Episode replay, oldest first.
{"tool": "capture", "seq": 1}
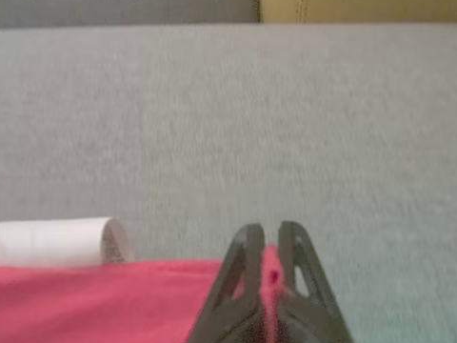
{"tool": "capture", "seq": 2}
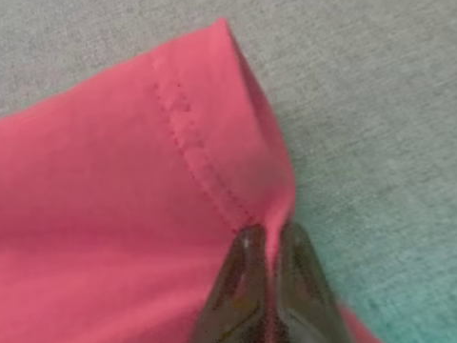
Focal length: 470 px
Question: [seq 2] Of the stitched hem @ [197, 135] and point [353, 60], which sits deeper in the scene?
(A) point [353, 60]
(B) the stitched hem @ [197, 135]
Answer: (A)

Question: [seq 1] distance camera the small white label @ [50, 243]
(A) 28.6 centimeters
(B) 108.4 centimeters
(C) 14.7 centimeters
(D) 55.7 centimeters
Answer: (C)

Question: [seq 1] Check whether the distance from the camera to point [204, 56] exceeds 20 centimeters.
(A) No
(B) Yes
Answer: (B)

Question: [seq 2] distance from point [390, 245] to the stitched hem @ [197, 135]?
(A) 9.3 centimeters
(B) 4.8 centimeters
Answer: (B)

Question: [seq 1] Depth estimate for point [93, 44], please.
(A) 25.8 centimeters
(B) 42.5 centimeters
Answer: (A)

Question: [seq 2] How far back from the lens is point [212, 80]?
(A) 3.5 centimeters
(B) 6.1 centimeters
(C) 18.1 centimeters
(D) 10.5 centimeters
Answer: (D)

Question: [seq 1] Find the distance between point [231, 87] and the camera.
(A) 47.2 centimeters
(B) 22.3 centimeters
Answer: (B)

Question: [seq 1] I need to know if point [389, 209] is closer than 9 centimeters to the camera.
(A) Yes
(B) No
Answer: (B)

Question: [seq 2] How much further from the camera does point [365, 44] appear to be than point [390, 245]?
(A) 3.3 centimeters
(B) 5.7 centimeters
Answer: (A)

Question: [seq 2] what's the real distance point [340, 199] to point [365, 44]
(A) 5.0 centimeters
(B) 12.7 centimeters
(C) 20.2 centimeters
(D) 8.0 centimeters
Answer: (A)

